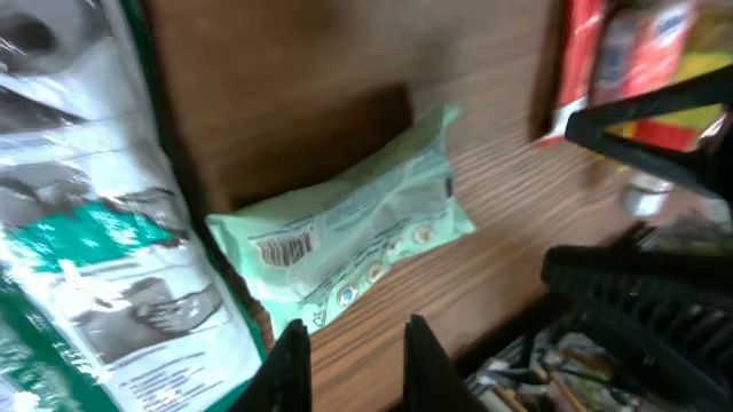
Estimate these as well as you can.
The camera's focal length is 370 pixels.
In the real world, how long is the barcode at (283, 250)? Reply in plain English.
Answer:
Around 2.1 cm, longest side.
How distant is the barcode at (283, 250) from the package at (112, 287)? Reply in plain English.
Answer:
It's about 6.0 cm.
